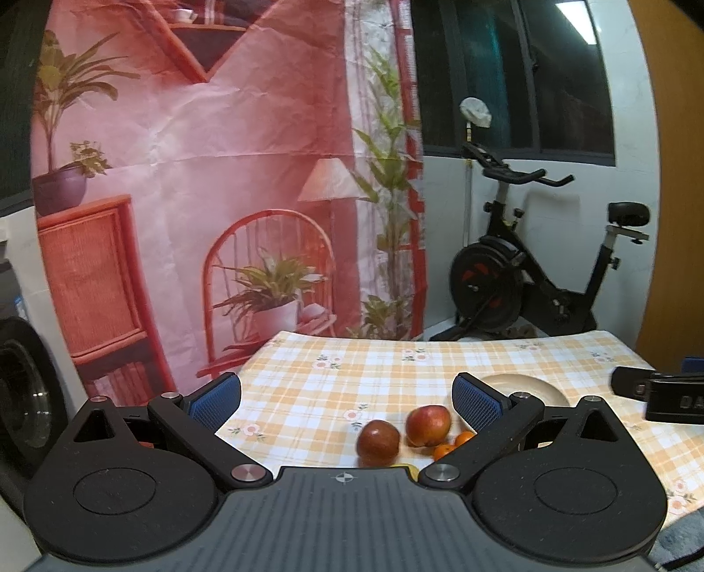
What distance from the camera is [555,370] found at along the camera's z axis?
558 mm

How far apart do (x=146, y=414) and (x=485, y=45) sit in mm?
2436

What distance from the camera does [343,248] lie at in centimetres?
98.3

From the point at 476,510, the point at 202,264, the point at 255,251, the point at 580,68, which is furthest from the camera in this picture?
the point at 580,68

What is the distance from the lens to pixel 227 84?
23.81 inches

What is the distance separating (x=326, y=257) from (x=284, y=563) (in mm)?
917

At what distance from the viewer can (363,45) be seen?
848 mm

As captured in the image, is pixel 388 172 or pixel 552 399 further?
pixel 388 172

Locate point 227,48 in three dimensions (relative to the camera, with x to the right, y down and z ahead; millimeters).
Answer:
(-275, -584, 570)

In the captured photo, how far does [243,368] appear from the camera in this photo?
2.228ft

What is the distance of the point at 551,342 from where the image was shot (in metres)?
0.67

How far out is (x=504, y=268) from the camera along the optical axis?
4.696ft

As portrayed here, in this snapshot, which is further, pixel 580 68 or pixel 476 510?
pixel 580 68

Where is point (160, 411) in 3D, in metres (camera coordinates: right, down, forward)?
(-0.054, 0.033, 0.081)

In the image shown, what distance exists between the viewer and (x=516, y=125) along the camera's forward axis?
156.3 centimetres

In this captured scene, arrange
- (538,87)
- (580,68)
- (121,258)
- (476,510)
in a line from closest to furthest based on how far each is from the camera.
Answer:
(476,510) < (121,258) < (580,68) < (538,87)

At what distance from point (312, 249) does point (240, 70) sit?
1.710 feet

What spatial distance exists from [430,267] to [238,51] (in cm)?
147.8

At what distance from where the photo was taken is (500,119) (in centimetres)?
165.5

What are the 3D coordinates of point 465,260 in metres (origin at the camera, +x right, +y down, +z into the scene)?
(0.636, -0.193, 1.641)

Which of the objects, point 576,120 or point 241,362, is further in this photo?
point 576,120

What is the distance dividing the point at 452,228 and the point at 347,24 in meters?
1.29

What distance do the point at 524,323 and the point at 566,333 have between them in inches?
13.01
